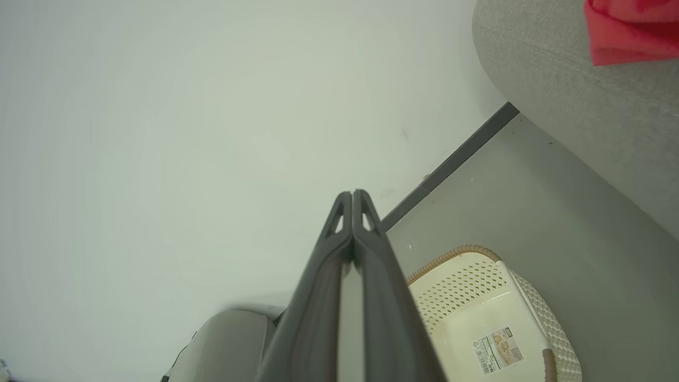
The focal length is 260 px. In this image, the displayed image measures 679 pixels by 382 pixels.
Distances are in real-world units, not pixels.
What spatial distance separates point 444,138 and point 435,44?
21.6cm

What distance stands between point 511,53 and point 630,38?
0.494ft

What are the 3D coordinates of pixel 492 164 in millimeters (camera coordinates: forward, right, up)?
(600, 349, 60)

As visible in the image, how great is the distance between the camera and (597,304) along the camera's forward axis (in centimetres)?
35.3

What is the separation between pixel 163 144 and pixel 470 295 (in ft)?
2.378

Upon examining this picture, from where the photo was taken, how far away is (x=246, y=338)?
1018mm

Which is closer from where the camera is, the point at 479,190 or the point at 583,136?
the point at 583,136

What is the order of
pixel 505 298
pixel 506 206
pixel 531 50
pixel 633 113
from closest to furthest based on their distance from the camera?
pixel 633 113 → pixel 531 50 → pixel 505 298 → pixel 506 206

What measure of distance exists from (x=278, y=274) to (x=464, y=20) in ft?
3.080

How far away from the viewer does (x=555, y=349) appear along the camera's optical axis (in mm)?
284

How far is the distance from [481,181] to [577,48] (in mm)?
462

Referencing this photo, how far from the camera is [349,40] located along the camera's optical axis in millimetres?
475

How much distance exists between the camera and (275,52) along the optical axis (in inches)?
19.07

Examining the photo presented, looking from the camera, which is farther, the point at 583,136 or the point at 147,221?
the point at 147,221

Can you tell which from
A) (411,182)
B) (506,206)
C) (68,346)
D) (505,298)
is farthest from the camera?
(68,346)

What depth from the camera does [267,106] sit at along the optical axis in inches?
21.82

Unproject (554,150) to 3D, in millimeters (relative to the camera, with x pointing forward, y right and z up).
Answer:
(492, 407, 76)

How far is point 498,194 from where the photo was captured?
0.557m

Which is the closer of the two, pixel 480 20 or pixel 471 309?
pixel 480 20

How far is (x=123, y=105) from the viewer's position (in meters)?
0.530

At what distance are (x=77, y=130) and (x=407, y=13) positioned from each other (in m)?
0.725

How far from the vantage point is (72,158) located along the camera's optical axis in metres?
0.602

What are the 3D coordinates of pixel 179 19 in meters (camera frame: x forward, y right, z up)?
(0.436, -0.275, 0.291)
